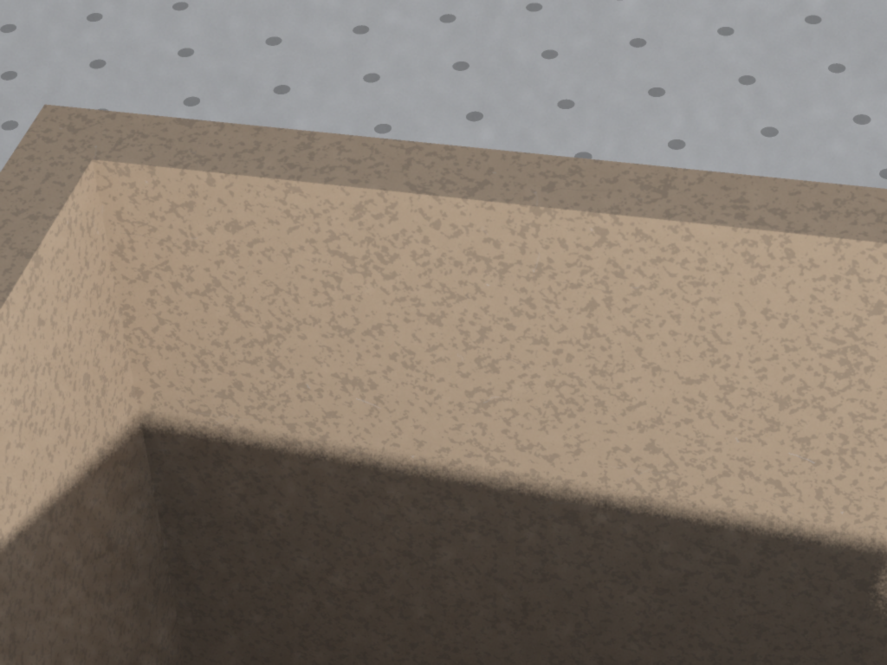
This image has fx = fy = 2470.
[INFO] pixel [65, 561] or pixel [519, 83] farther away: Pixel [519, 83].
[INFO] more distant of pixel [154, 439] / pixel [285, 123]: Pixel [285, 123].
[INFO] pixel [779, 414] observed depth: 12.2 inches.
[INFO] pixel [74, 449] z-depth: 12.5 inches.
